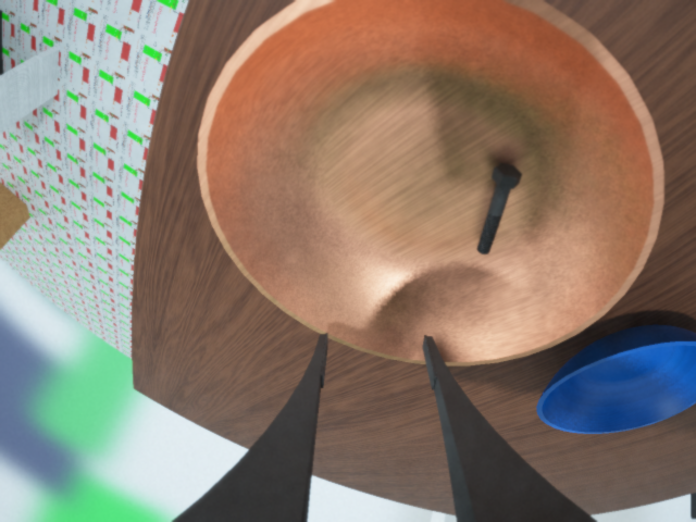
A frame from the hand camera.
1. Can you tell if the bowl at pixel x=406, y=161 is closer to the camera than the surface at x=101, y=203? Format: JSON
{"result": true}
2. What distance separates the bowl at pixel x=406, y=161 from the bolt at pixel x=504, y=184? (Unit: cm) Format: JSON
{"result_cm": 3.1}
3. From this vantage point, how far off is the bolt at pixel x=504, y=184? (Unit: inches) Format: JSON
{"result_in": 3.8}
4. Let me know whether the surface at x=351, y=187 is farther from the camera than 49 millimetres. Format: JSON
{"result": true}
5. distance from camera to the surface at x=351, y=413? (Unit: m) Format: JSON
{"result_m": 0.297}
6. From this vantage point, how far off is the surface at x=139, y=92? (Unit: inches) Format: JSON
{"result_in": 41.5}
